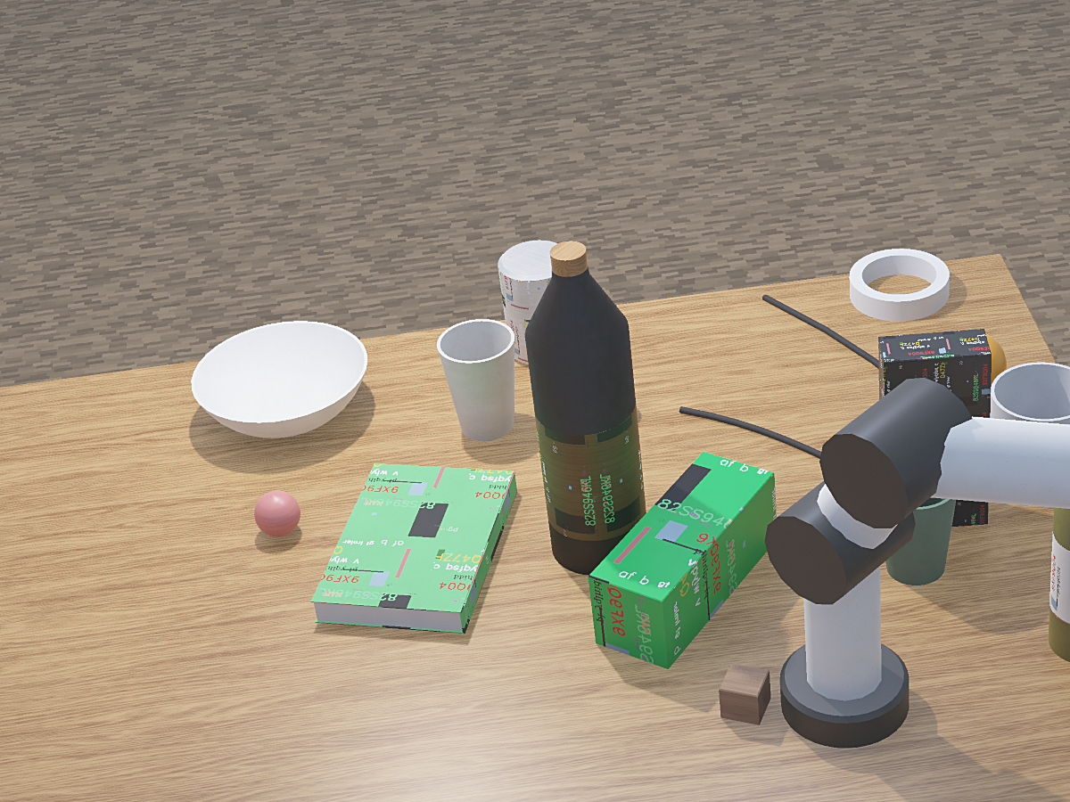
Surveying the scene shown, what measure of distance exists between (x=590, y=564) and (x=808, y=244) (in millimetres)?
2223

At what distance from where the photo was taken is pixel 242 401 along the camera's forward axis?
2.19 m

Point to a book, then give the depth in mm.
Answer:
(416, 548), 1936 mm

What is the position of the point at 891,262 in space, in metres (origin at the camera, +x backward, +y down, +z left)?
(-2.258, -0.145, -0.372)

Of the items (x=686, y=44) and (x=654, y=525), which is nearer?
(x=654, y=525)

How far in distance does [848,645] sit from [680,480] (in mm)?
275

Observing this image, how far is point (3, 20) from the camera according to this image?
5260 millimetres

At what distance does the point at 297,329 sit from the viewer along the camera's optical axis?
2.22 metres

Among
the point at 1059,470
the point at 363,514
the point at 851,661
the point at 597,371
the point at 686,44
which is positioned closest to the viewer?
the point at 1059,470

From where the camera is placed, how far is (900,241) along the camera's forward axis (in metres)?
4.02

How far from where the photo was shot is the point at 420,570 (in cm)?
191.0

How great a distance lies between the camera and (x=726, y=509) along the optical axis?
185.4cm

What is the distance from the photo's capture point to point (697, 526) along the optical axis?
1839mm

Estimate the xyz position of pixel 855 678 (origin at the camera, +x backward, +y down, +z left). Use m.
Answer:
(-1.695, 0.218, -0.251)

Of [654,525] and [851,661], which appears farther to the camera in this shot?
[654,525]

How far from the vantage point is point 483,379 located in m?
2.05

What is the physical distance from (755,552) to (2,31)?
3.77 meters

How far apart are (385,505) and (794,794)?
506 mm

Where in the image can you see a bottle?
(584, 413)
